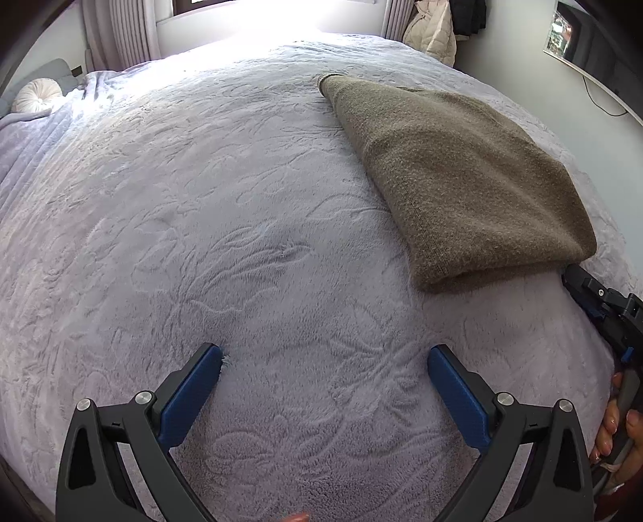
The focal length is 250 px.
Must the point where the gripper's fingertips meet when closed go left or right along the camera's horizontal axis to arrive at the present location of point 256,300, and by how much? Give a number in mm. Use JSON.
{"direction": "left", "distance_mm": 33}

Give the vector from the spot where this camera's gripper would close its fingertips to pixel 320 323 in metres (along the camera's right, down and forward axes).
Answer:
(-0.001, -0.013, -0.021)

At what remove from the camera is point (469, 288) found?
11.8cm

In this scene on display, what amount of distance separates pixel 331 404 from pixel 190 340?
0.07 meters

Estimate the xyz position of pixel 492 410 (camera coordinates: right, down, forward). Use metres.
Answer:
(0.055, 0.044, 0.057)

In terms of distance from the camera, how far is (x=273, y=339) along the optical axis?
104mm

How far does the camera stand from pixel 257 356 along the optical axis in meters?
0.10

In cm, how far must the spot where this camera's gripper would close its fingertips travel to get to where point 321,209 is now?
7.7

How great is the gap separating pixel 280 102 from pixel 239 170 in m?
0.14

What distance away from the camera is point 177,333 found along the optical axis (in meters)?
0.10

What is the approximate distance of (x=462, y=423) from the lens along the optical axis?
67 millimetres

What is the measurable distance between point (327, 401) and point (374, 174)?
138 millimetres

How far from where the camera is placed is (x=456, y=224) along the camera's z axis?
0.11 m

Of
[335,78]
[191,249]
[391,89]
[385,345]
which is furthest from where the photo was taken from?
[335,78]

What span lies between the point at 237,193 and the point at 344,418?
0.501 feet

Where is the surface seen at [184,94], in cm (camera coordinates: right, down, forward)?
(-25.0, -32.3, 30.6)

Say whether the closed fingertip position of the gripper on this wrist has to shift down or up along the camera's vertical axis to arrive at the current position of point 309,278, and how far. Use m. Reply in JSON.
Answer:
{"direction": "up", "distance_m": 0.033}

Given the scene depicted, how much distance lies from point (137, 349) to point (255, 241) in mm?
91

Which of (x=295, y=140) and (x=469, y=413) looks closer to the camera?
(x=469, y=413)

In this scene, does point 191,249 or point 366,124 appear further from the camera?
point 366,124

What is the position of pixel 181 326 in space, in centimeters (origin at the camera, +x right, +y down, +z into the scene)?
(-7.1, 2.6, 10.8)

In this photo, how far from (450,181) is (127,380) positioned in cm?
21.2

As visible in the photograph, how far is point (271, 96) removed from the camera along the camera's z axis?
10.31 inches

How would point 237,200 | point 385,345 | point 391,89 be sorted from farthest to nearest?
point 391,89 → point 237,200 → point 385,345

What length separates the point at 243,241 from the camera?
13.5 centimetres

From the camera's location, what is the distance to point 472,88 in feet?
1.12
